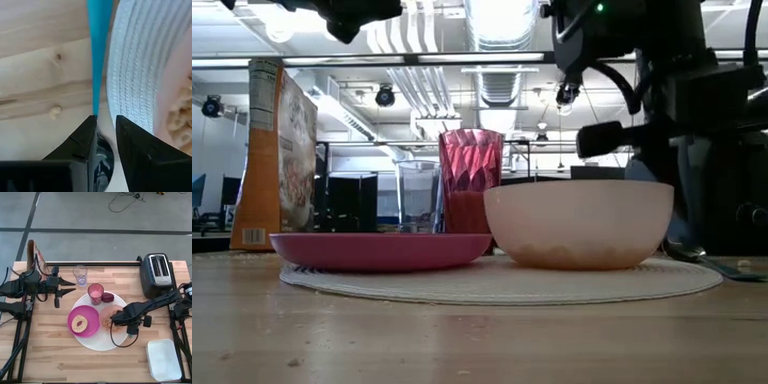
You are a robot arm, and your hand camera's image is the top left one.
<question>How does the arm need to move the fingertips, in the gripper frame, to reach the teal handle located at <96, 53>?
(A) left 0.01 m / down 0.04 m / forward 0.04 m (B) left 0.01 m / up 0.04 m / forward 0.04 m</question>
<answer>B</answer>
